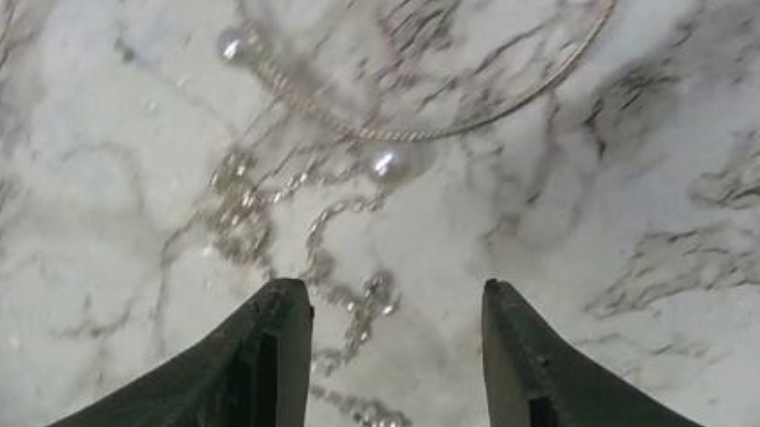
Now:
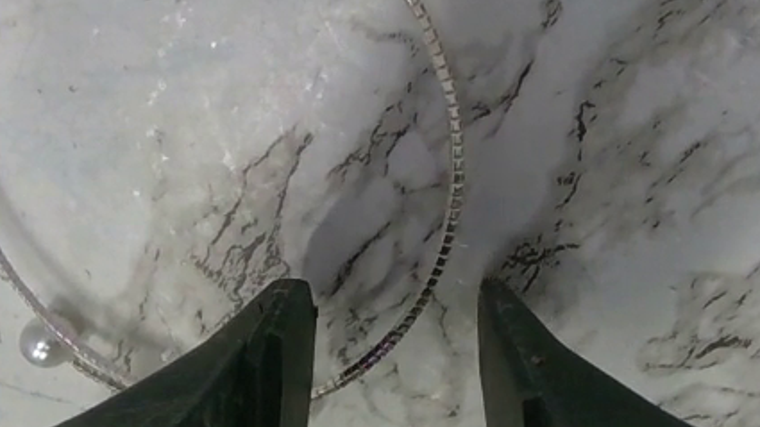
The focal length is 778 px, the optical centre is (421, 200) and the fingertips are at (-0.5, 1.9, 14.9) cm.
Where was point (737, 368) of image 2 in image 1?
out of view
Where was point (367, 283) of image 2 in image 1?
[507, 71]
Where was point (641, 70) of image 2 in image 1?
out of view
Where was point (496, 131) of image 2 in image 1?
out of view
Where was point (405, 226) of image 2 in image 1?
[552, 31]
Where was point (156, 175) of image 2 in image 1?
out of view
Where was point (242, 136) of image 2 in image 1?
out of view
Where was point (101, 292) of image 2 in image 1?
[290, 24]
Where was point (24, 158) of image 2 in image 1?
out of view
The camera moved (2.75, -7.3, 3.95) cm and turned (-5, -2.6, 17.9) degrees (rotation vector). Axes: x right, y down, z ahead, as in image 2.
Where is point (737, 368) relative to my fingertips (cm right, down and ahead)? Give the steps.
Same point in image 1: out of view, so can't triangulate
Depth by eye ≈ 15.0 cm
Right of the camera = (x - centre x) × depth / focal length = (737 - 421) × 15.0 / 778 = 6.1 cm
Down from the camera = (y - centre y) × depth / focal length = (368 - 200) × 15.0 / 778 = 3.2 cm
Offset = (right, down, depth) - fingertips = (6.1, 3.2, 15.0) - (-0.5, 1.9, 14.9) = (6.6, 1.3, 0.1) cm
Between the fingers? no
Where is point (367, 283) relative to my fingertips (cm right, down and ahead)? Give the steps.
Same point in image 1: (507, 71)
Lens distortion: small
Corrected for the turn = (507, 71) rotated by (5, 2.6, -17.9) degrees = (489, -26)
Disparity in y = -26 - 283 = -309 px
Pixels from centre = -26 - 200 = -226 px
Depth = (focal length × move down - pixels from centre × move ahead) / disparity = (778 × (-7.3) - (-226) × 3.95) / (-309) = (-5679.4 - (-892.7)) / (-309) = -4786.7 / (-309) = 15.5 cm
Right of the camera = (x - centre x) × depth / focal length = (367 - 421) × 15.5 / 778 = -1.1 cm
Down from the camera = (y - centre y) × depth / focal length = (283 - 200) × 15.5 / 778 = 1.7 cm
Offset = (right, down, depth) - fingertips = (-1.1, 1.7, 15.5) - (-0.5, 1.9, 14.9) = (-0.6, -0.2, 0.6) cm
Between the fingers? maybe
